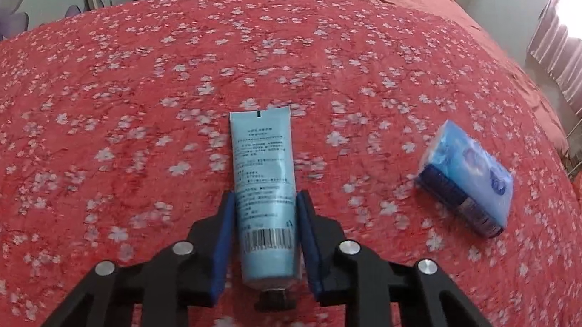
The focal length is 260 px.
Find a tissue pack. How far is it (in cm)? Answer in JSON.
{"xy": [458, 173], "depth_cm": 12.5}
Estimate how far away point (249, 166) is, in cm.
11.9
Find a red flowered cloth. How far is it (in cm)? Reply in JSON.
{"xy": [80, 142], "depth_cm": 14.5}
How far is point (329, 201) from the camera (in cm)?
13.3
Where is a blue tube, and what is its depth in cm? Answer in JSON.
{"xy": [260, 134], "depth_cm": 13.2}
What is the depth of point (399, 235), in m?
0.121
